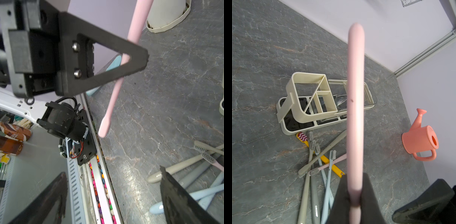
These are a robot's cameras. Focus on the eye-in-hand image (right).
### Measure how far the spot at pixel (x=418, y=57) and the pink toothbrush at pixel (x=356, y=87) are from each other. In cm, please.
approx 87.4 cm

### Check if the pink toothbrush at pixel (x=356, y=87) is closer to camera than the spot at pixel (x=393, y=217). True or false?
True

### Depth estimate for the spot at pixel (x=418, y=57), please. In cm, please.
Looks like 74.7 cm.

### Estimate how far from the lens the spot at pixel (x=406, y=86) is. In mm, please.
Somewhere near 804 mm.

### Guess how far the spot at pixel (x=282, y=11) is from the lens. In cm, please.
The spot at pixel (x=282, y=11) sits about 41.5 cm away.

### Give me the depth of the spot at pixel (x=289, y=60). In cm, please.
Roughly 36.0 cm.

